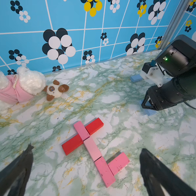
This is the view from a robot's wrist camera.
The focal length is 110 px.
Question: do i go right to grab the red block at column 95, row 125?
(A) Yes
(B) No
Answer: A

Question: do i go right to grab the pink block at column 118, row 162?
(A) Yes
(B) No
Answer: A

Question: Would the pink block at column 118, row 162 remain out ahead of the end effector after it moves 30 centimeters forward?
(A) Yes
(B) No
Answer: B

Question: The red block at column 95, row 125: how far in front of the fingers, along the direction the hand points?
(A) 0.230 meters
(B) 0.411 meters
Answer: A

